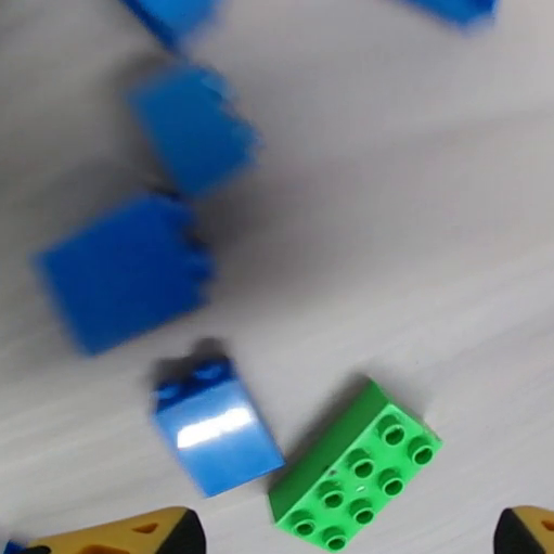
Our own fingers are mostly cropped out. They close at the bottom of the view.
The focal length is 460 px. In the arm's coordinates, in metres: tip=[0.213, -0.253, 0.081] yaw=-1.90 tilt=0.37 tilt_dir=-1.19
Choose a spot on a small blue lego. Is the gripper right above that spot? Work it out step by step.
Small blue lego: pixel (216, 428)
Where the gripper would land: (280, 412)
Offset right in the image ≈ -0.023 m
Offset up in the image ≈ 0.003 m
Image right, in the arm's axes = (cos(yaw), sin(yaw)) = (cos(-1.90), sin(-1.90)) = (-0.323, -0.946)
Image up, in the arm's axes = (-sin(yaw), cos(yaw)) = (0.946, -0.323)
Move = offset right × image right + offset up × image up = -0.023 × (-0.323, -0.946) + 0.003 × (0.946, -0.323) = (0.010, 0.021) m
Target = tip + move = (0.213, -0.253) + (0.010, 0.021) = (0.223, -0.232) m
Length of the move = √(0.010² + 0.021²) = 0.023 m
Lined up (within 0.02 m)? 0.023 ≥ 0.02, so no
